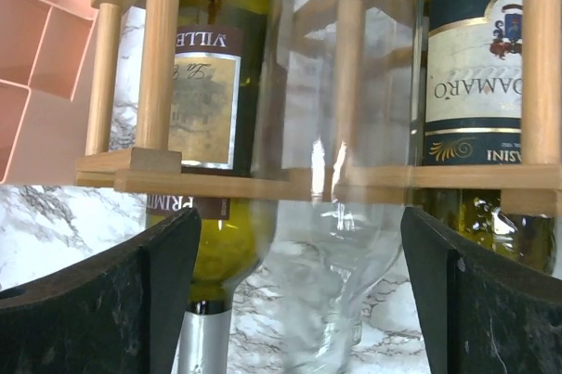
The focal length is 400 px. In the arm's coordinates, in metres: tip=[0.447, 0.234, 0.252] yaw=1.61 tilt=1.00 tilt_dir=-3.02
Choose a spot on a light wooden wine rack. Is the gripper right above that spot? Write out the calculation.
Light wooden wine rack: pixel (544, 187)
Where the gripper would land: (309, 215)
Error right in the picture ≈ 0.083 m
Error up in the picture ≈ 0.009 m
Picture right, in the arm's axes = (cos(yaw), sin(yaw)) = (cos(1.61), sin(1.61)) = (-0.039, 0.999)
Picture up, in the arm's axes = (-sin(yaw), cos(yaw)) = (-0.999, -0.039)
Move = error right × picture right + error up × picture up = 0.083 × (-0.039, 0.999) + 0.009 × (-0.999, -0.039) = (-0.012, 0.083) m
Target = tip + move = (0.447, 0.234) + (-0.012, 0.083) = (0.435, 0.317) m
Distance to move = √((-0.012)² + 0.083²) = 0.084 m
Lined up (within 0.02 m)? 0.084 ≥ 0.02, so no
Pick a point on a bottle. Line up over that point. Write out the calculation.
Bottle: pixel (471, 96)
Where the gripper would land: (309, 215)
Error right in the picture ≈ 0.074 m
Error up in the picture ≈ 0.055 m
Picture right, in the arm's axes = (cos(yaw), sin(yaw)) = (cos(1.61), sin(1.61)) = (-0.039, 0.999)
Picture up, in the arm's axes = (-sin(yaw), cos(yaw)) = (-0.999, -0.039)
Move = error right × picture right + error up × picture up = 0.074 × (-0.039, 0.999) + 0.055 × (-0.999, -0.039) = (-0.058, 0.072) m
Target = tip + move = (0.447, 0.234) + (-0.058, 0.072) = (0.389, 0.306) m
Distance to move = √((-0.058)² + 0.072²) = 0.092 m
Lined up before the move (within 0.02 m)? 0.092 ≥ 0.02, so no
